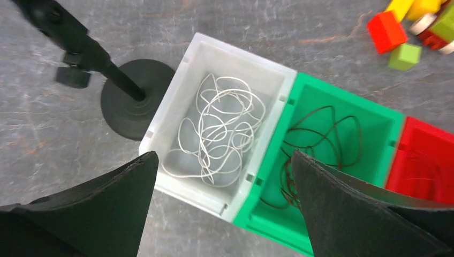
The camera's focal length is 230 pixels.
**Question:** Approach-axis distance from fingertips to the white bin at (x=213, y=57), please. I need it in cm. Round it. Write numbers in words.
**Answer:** Sixteen centimetres

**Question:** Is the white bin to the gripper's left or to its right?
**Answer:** Left

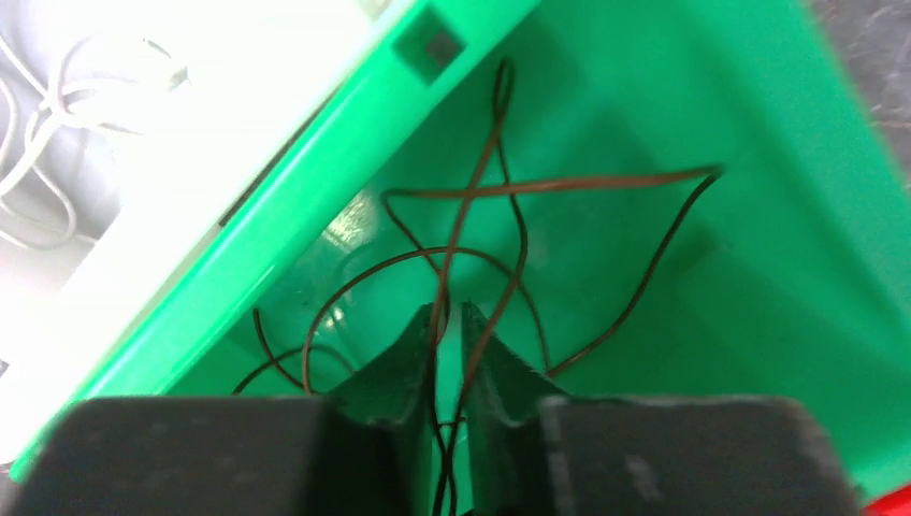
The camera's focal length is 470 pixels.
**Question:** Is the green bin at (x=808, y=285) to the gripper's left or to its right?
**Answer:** Right

